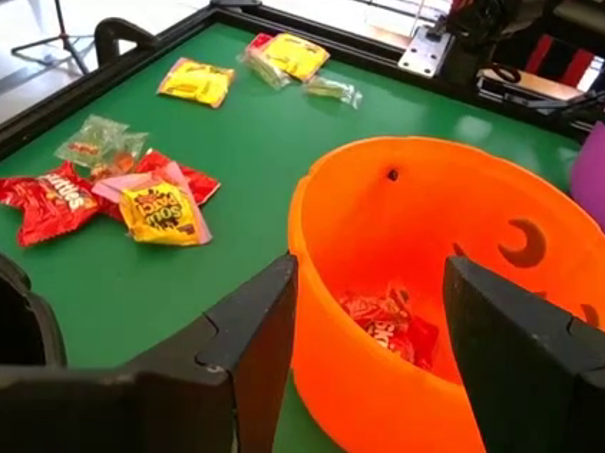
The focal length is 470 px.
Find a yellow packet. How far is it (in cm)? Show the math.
Position in the image: (195, 80)
Edge pixels: (168, 74), (228, 90)
Size in the image = sqrt((228 - 168)**2 + (90 - 74)**2) = 62 px
Physical size ~ 7.5 cm
Distance from the camera = focal length * physical size / size in the image = 470 * 7.5 / 62 = 56.9 cm
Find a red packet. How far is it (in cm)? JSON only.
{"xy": [55, 199], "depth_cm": 36.0}
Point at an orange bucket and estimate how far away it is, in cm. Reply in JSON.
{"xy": [402, 199], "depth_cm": 31.4}
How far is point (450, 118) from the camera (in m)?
0.595
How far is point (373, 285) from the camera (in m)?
0.347
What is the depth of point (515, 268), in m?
0.303
